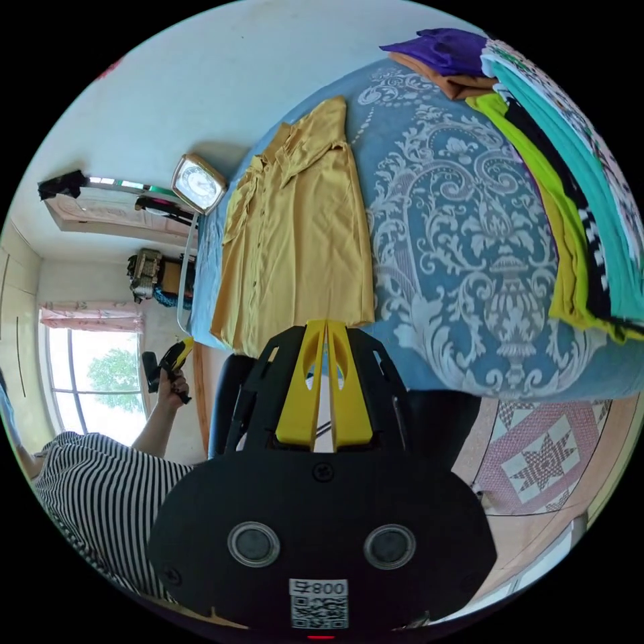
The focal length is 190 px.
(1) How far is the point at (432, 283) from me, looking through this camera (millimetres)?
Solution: The camera is 199 millimetres from the point at (432, 283).
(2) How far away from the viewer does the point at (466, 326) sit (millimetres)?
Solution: I'd say 170 millimetres.
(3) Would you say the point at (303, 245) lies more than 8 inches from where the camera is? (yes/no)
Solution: Yes
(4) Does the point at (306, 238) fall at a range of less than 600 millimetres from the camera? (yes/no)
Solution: Yes
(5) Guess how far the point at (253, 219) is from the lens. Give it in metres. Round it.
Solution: The depth is 0.53 metres.
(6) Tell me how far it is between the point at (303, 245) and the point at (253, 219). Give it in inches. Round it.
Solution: I'd say 13 inches.
